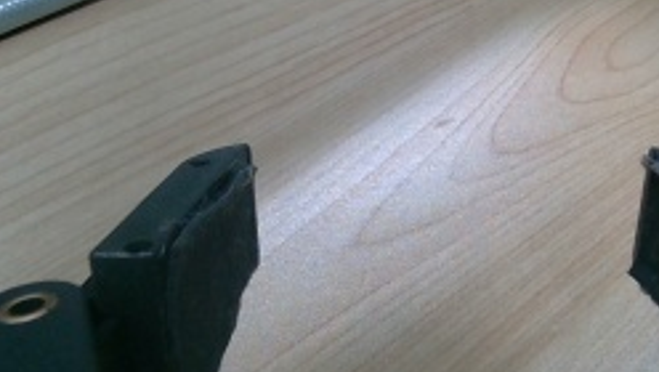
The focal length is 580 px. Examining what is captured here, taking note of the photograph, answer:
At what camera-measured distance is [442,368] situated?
12.7 cm

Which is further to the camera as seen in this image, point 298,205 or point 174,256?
point 298,205

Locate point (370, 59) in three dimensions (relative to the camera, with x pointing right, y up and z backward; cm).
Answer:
(1.3, 3.8, -17.0)

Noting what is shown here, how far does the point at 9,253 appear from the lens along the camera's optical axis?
0.141 meters

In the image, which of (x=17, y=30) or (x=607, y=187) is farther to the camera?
(x=17, y=30)

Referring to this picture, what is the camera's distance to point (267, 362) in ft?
0.419

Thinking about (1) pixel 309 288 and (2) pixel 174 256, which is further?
(1) pixel 309 288

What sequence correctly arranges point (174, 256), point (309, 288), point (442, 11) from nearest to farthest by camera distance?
point (174, 256) → point (309, 288) → point (442, 11)

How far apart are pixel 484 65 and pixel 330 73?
4.7 centimetres

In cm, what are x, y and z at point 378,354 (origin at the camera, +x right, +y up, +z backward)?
(1.1, -3.7, -12.8)

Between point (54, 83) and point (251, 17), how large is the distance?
58 mm

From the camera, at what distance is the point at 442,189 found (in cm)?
14.8

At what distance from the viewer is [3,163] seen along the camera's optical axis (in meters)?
0.152

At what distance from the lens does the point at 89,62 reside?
0.553 ft

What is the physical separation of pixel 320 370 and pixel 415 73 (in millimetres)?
88

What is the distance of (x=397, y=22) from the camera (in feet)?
0.584

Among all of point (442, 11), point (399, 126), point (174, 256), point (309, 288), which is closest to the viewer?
point (174, 256)

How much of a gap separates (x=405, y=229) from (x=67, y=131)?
9.1 cm

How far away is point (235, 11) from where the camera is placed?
17.9 cm

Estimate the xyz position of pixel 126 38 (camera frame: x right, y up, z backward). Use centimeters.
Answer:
(-5.9, 4.3, -17.3)

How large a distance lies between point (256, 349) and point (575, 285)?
0.249 ft

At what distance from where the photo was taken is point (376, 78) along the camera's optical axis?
0.547ft

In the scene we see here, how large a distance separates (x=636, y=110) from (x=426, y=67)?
0.064m
